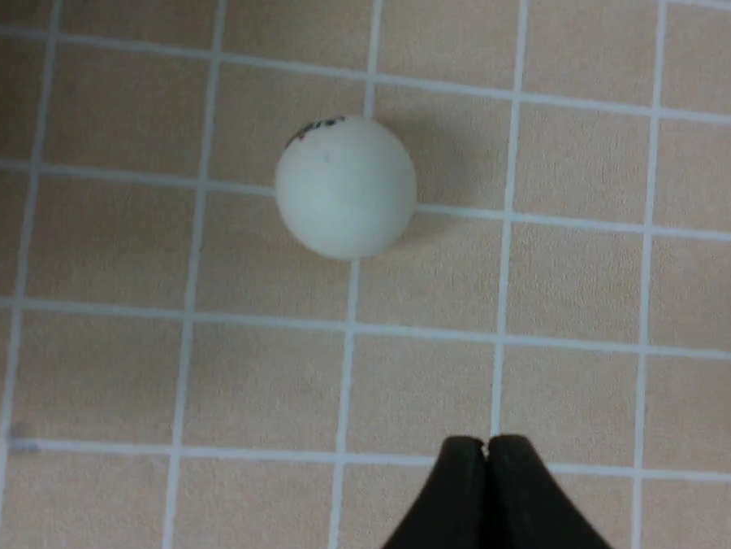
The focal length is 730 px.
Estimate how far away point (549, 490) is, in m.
0.10
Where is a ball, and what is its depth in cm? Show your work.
Position in the image: (344, 173)
Endpoints: (335, 118), (357, 257)
Apparent size = √((357 - 335)² + (257 - 118)²) = 141 px
True size ≈ 3.8 cm
Distance = focal length × true size / apparent size = 730 × 3.8 / 141 = 19.7 cm
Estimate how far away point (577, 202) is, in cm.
24.1
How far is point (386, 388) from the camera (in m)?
0.23
